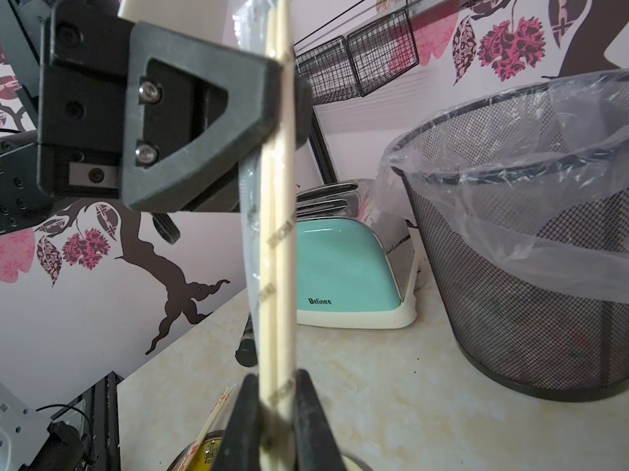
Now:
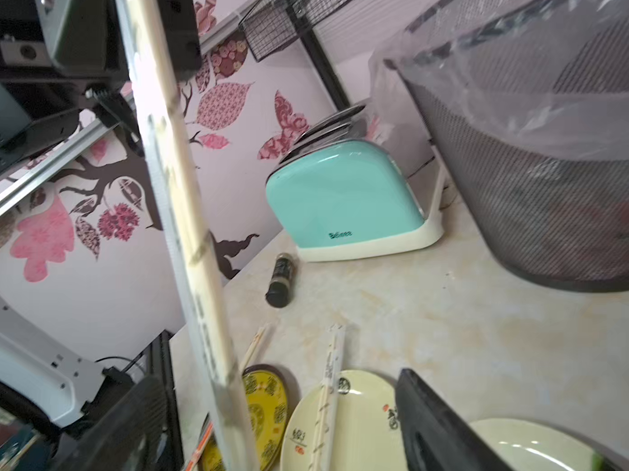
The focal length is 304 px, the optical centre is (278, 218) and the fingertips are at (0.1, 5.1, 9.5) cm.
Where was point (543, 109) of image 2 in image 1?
[527, 246]
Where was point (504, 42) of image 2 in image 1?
[503, 188]
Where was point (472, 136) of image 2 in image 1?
[460, 246]
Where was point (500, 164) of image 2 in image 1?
[482, 276]
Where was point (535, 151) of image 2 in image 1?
[515, 275]
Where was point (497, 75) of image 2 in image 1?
[493, 210]
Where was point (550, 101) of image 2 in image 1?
[533, 241]
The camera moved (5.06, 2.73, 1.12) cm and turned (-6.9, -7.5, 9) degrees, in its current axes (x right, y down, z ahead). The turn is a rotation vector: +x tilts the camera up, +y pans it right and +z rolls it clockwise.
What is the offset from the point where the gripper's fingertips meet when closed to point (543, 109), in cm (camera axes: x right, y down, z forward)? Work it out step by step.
In image 1: (527, 246)
Lens distortion: small
Without the rotation = (527, 246) rotated by (6.9, 7.5, -9) degrees = (602, 163)
Parallax in x = 602 − 543 = 59 px
Pixels from centre = 602 − 278 = 324 px
Depth = (focal length × move right − pixels from centre × move ahead) / parallax = (304 × 5.06 − 324 × 1.12) / 59 = (1538.24 − 362.88) / 59 = 1175.36 / 59 = 19.9 cm
Right of the camera ≈ 17.4 cm
Down from the camera ≈ -6.6 cm
Offset = (right, down, depth) − fingertips = (17.4, -6.6, 19.9) − (0.1, 5.1, 9.5) = (17.3, -11.7, 10.4) cm
If I closed now, would that point be between the fingertips? no
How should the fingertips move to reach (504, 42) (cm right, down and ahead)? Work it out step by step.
In image 1: (503, 188)
Lens distortion: small
Without the rotation = (503, 188) rotated by (6.9, 7.5, -9) degrees = (567, 101)
Parallax in x = 567 − 504 = 63 px
Pixels from centre = 567 − 278 = 289 px
Depth = (focal length × move right − pixels from centre × move ahead) / parallax = (304 × 5.06 − 289 × 1.12) / 63 = (1538.24 − 323.68) / 63 = 1214.56 / 63 = 19.3 cm
Right of the camera ≈ 14.4 cm
Down from the camera ≈ -10.4 cm
Offset = (right, down, depth) − fingertips = (14.4, -10.4, 19.3) − (0.1, 5.1, 9.5) = (14.3, -15.5, 9.8) cm
If I closed now, would that point be between the fingertips? no
